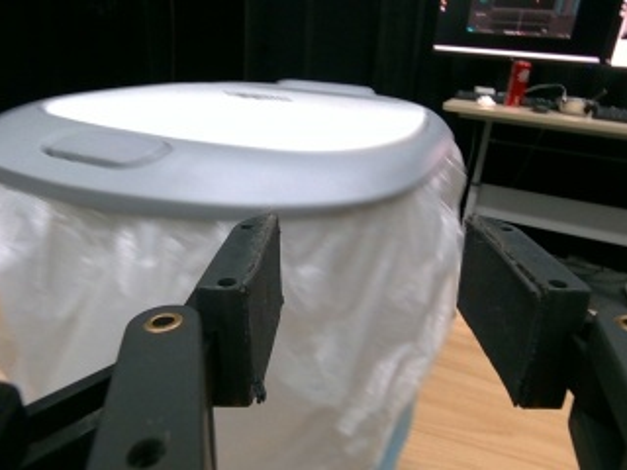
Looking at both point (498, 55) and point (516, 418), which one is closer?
point (516, 418)

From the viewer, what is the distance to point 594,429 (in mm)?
64

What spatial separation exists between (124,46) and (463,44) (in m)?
1.204

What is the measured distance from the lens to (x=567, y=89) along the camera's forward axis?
5.225 feet

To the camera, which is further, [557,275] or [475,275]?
[475,275]

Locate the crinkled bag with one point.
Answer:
(369, 294)

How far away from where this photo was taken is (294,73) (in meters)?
1.488

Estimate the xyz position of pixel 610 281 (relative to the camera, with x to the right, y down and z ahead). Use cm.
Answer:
(128.9, 20.0, 177.1)

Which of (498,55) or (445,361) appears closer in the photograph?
(445,361)

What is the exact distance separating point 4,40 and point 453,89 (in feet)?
5.264

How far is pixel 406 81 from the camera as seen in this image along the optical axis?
1978 mm

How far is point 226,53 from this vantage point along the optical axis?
144.0 cm

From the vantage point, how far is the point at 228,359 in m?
0.075

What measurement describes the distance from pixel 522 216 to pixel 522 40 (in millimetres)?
686

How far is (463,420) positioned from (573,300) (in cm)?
32.6

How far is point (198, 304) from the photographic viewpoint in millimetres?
73

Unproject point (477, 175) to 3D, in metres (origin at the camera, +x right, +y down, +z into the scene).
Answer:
(0.677, -0.247, 1.722)

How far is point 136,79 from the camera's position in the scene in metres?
1.436
